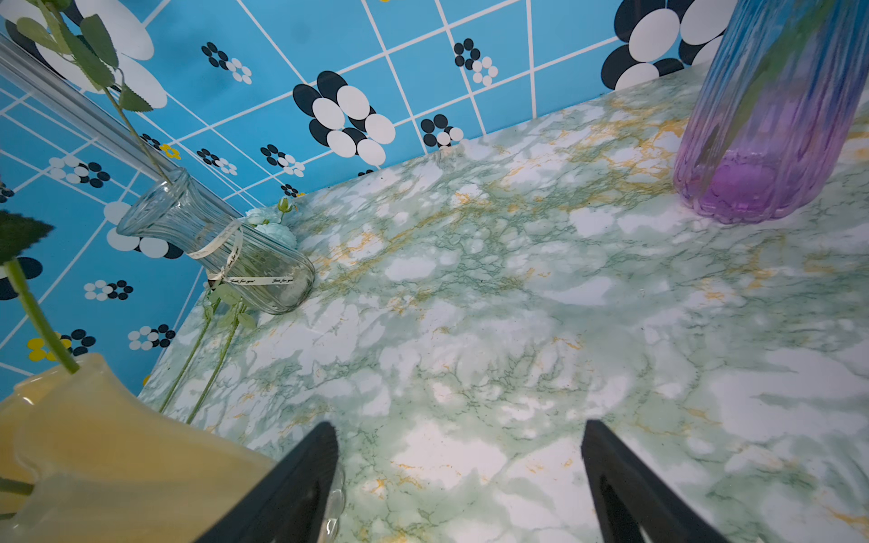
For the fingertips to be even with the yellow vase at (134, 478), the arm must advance 1.3 in.
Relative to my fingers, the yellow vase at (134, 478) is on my left.
